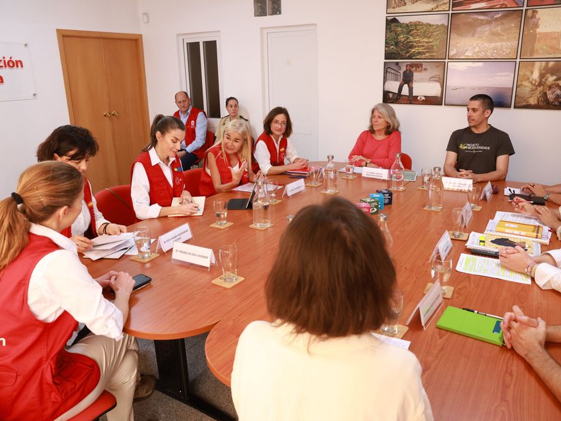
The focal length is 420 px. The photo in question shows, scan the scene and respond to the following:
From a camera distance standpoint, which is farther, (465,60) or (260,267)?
(465,60)

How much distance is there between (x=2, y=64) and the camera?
516 cm

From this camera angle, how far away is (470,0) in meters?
4.47

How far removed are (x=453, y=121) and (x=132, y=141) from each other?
4.87 meters

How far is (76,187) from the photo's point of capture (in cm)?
158

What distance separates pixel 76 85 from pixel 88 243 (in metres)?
4.76

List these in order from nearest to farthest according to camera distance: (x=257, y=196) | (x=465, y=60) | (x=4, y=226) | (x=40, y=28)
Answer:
1. (x=4, y=226)
2. (x=257, y=196)
3. (x=465, y=60)
4. (x=40, y=28)

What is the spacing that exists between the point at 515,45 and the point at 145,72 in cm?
535

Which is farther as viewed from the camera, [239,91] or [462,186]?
[239,91]

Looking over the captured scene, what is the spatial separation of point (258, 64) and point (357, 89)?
151 centimetres

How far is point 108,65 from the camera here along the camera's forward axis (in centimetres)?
649

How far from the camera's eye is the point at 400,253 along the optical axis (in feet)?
6.76

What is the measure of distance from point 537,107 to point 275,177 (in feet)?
9.67

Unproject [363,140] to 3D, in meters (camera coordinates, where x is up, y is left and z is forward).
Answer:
(0.73, -0.87, 4.39)

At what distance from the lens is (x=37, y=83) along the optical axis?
558 centimetres

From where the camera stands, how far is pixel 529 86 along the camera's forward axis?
4.40 m

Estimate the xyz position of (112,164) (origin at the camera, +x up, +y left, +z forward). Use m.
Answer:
(0.71, 2.60, 6.70)

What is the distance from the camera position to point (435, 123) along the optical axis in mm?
5015

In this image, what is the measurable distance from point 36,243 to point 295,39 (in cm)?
499

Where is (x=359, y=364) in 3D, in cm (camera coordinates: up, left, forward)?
(-30, -16, 83)

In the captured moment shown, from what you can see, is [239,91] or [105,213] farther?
[239,91]

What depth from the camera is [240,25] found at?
5952 mm

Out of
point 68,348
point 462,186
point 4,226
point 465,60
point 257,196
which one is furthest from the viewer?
point 465,60
